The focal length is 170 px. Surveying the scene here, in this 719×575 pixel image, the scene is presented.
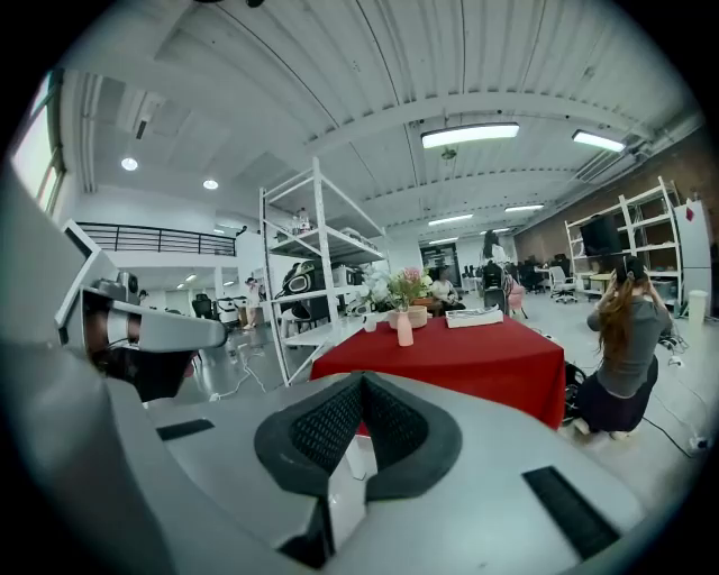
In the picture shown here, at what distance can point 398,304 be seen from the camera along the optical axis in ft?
2.07

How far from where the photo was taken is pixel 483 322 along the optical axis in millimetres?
674

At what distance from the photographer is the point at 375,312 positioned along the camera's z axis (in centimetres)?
237.2
